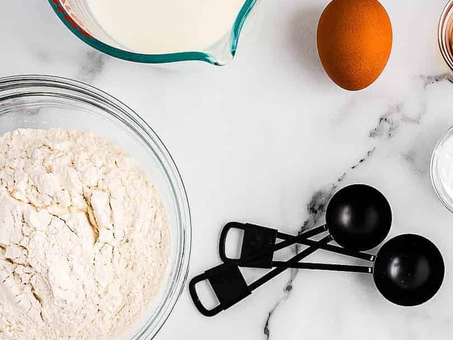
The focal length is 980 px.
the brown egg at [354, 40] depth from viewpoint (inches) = 21.7
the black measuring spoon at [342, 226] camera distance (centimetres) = 57.8
